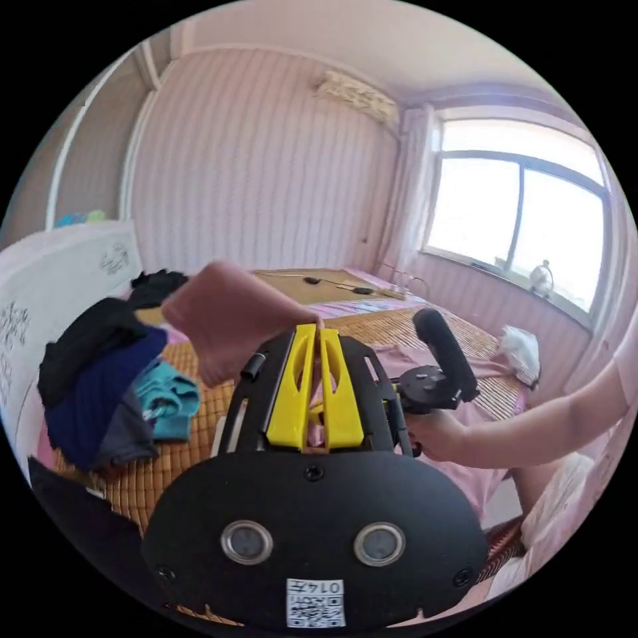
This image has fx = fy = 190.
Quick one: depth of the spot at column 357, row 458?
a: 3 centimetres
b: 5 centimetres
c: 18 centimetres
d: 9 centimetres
b
